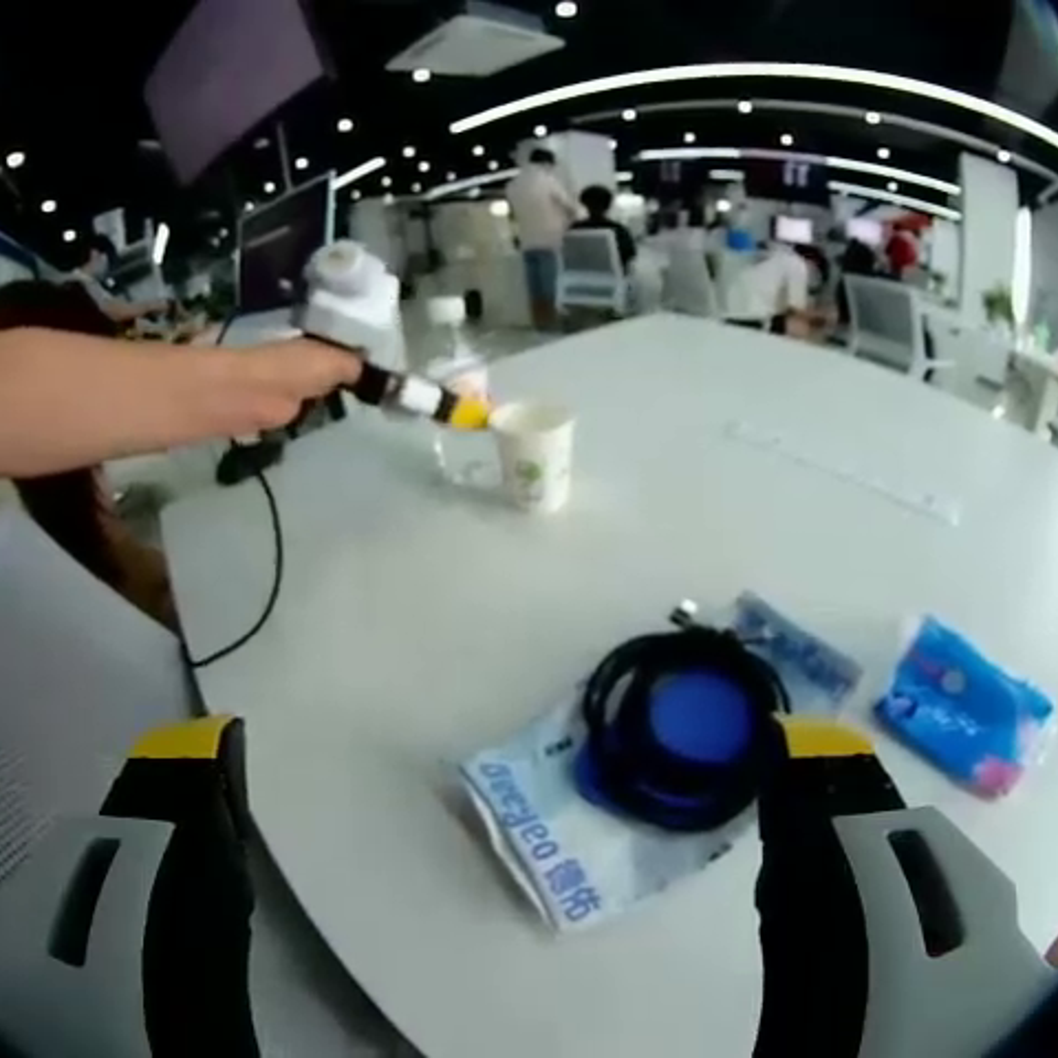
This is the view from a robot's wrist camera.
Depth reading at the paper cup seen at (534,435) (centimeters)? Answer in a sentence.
I'd estimate 36.1 centimetres.
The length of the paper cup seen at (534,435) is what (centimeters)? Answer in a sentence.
It comes to about 9.5 centimetres.
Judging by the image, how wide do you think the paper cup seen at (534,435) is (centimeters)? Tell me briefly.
Something like 5.9 centimetres.
